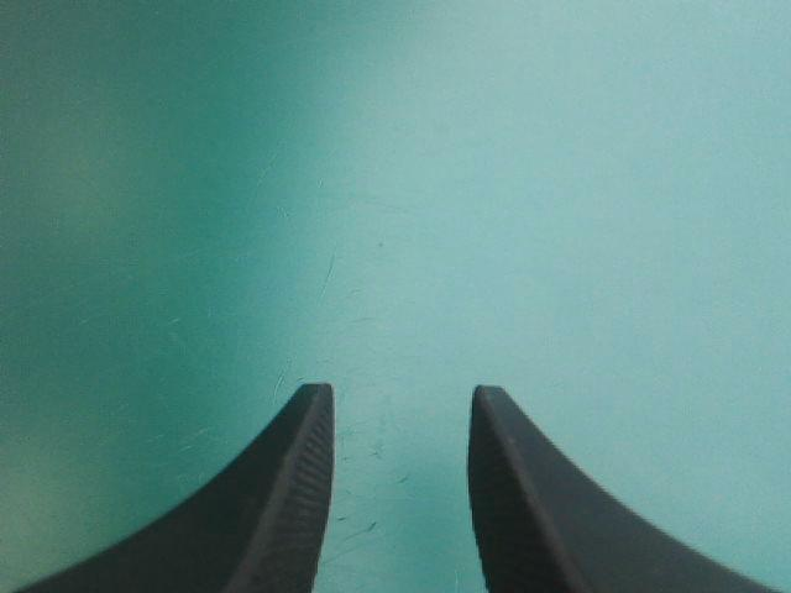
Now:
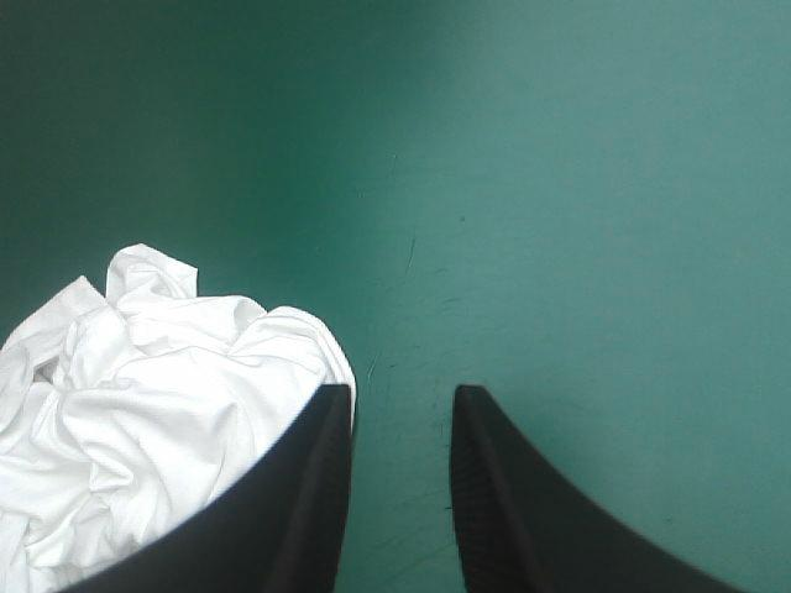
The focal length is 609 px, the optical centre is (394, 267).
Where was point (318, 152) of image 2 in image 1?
[247, 168]
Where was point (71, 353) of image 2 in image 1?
out of view
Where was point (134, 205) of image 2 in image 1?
[50, 201]
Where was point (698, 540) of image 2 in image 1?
hidden
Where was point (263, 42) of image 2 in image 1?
[203, 58]
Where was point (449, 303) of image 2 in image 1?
[361, 321]
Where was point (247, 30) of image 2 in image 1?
[188, 45]
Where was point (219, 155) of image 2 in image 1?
[146, 160]
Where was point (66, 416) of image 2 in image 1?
out of view
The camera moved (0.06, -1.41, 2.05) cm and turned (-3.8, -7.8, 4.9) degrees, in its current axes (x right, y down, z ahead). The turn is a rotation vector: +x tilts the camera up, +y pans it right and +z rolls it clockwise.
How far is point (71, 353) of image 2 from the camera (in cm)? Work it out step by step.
In image 1: out of view, so can't triangulate
Depth by eye ≈ 41.9 cm
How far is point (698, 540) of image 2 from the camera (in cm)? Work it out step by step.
In image 1: hidden, so can't triangulate
Depth by eye ≈ 33.1 cm
